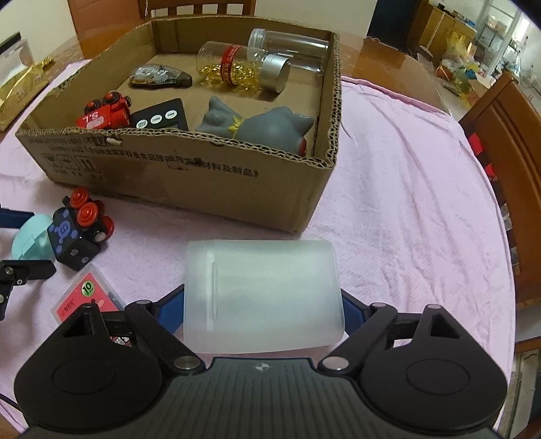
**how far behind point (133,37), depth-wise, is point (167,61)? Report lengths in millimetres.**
52

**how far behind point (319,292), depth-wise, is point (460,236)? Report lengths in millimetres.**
73

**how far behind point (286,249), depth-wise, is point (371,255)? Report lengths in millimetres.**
54

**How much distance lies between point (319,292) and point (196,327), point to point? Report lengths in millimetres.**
60

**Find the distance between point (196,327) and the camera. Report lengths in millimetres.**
105

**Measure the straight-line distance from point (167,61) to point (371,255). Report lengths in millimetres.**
341

